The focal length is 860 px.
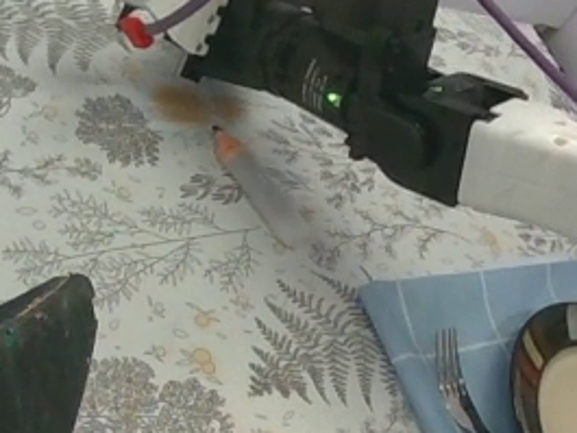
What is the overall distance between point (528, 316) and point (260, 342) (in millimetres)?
234

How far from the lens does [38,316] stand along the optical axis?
12.8 centimetres

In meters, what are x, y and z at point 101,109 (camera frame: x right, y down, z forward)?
(-0.123, -0.071, 0.572)

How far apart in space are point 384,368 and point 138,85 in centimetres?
25.8

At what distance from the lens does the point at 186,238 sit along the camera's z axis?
0.54 metres

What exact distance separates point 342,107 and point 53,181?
178mm

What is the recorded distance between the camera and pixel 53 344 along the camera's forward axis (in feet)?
0.44

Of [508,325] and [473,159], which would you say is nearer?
[473,159]

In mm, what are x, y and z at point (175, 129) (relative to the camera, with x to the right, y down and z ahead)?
(-77, -60, 595)

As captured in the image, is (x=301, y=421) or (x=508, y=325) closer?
(x=301, y=421)

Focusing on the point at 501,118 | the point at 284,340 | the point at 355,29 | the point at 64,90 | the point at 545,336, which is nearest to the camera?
the point at 501,118

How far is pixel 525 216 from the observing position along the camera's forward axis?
45.9 cm

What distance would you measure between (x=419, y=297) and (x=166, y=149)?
0.658ft

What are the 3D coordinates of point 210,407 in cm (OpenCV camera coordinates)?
(-4.2, 10.5, 47.6)

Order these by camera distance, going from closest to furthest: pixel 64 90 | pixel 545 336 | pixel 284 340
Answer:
pixel 284 340 → pixel 64 90 → pixel 545 336

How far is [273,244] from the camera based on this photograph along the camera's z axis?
57.2cm

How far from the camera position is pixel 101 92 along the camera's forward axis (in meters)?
0.58

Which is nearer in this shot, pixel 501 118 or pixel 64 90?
pixel 501 118

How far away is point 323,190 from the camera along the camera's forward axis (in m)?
0.63

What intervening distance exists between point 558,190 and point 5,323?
1.216 ft

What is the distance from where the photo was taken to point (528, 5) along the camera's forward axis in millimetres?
960

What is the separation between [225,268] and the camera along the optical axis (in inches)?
21.28

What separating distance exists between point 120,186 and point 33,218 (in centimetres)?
6.4
